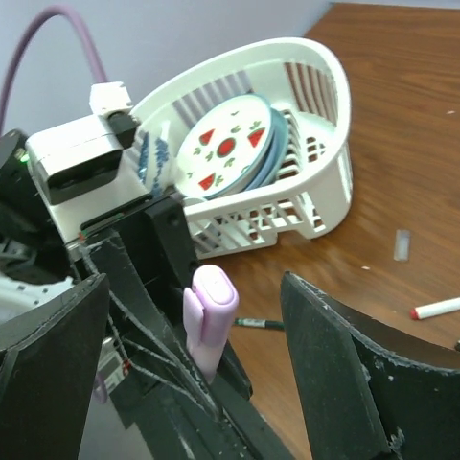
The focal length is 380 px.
The distance from the camera to the pink pen seen at 209,304 is 15.5 cm.
To line the gripper up with the pink pen seen at 209,304, it needs to move 0.7 cm to the right.
